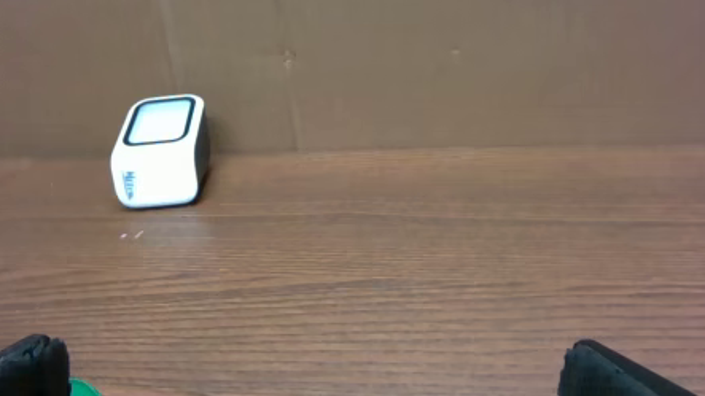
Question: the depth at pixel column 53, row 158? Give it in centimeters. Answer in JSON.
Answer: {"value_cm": 69.8}

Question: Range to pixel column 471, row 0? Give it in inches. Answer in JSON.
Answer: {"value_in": 21.2}

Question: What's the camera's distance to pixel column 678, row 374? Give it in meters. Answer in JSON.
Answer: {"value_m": 0.316}

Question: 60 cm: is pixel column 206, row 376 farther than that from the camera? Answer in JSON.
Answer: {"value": false}

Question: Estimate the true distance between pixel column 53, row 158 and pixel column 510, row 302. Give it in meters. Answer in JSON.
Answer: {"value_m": 0.636}

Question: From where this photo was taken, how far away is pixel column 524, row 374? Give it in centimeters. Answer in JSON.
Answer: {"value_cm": 32.3}

